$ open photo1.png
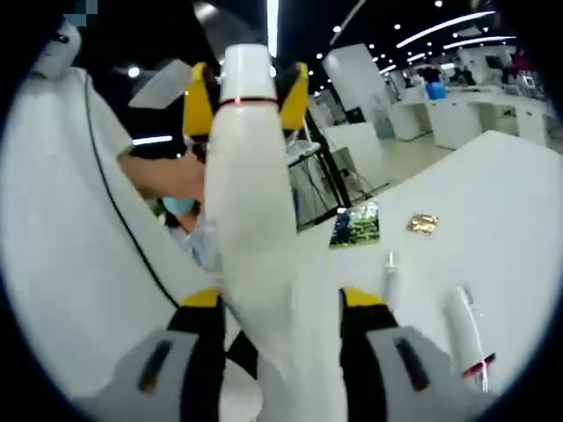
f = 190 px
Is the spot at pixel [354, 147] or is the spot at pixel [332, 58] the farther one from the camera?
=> spot at pixel [332, 58]
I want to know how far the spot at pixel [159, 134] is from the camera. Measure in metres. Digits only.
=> 3.43
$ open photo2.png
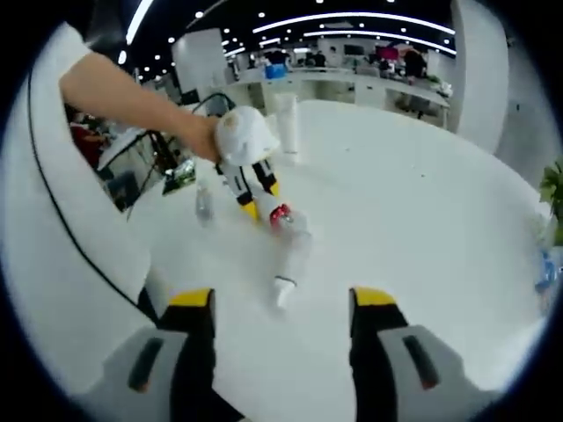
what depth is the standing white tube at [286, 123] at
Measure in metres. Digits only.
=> 0.38
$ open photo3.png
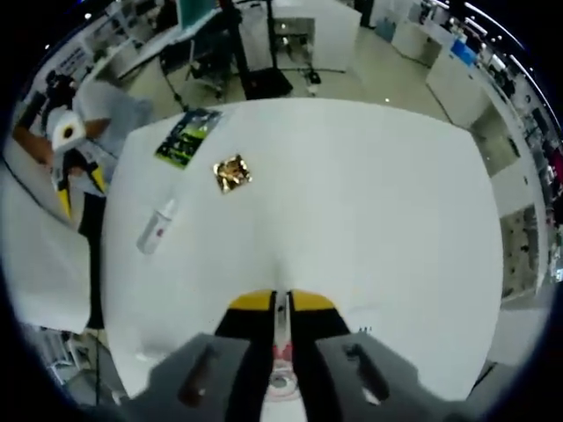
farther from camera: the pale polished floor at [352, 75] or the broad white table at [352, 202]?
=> pale polished floor
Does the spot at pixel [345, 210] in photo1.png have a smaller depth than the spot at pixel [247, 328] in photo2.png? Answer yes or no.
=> No
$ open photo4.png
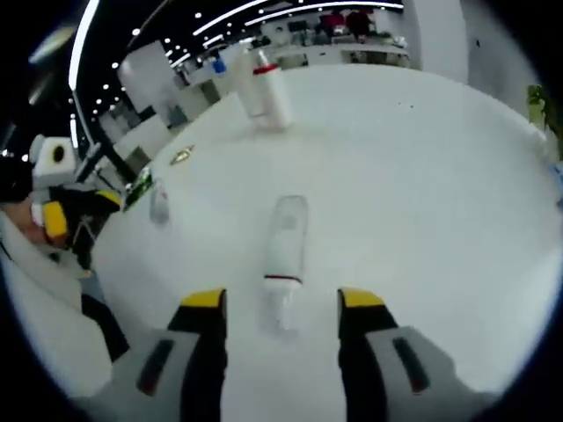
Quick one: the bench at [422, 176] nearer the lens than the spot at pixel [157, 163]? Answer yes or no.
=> Yes
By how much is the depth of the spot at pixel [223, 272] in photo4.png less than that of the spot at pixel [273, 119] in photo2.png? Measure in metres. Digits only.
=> 0.60
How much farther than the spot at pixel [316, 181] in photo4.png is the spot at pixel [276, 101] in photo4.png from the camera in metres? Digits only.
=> 0.05
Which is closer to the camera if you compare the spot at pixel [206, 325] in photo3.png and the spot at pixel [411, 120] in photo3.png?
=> spot at pixel [206, 325] in photo3.png
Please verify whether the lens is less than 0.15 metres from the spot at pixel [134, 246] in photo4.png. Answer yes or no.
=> No
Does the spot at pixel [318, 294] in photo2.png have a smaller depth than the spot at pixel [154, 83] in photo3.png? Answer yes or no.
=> Yes
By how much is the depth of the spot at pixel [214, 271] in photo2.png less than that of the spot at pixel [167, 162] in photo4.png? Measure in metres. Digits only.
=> 0.13
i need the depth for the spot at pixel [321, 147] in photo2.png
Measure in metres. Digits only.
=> 0.52
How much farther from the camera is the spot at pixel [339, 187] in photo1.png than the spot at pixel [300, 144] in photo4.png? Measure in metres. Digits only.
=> 0.52
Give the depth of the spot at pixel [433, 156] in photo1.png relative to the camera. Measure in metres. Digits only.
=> 1.87
